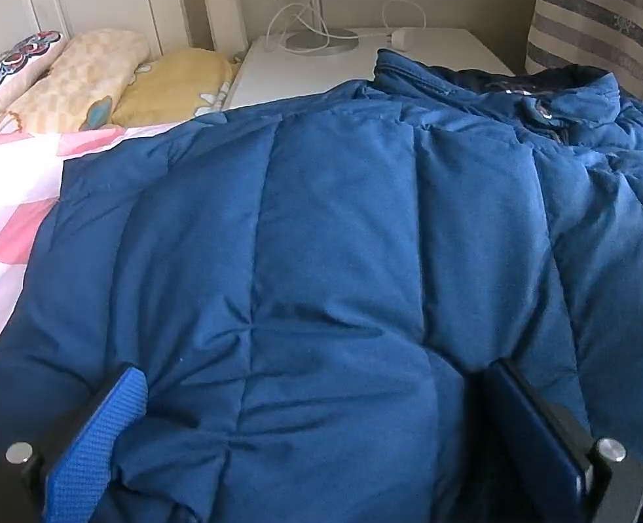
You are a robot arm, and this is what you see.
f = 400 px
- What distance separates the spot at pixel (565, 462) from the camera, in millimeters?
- Estimated at 64 millimeters.
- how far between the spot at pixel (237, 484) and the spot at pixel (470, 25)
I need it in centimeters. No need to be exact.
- Approximately 101 centimeters.
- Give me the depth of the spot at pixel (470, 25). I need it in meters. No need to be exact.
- 0.80 meters, roughly.
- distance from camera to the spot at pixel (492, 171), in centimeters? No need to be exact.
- The spot at pixel (492, 171) sits about 13 centimeters away.
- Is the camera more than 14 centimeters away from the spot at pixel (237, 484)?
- no
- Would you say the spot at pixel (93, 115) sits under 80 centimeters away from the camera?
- yes
